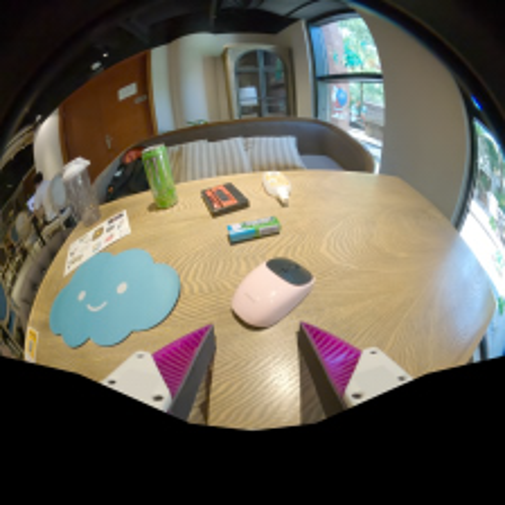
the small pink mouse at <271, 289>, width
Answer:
57 millimeters.
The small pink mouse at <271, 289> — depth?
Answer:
203 millimeters.
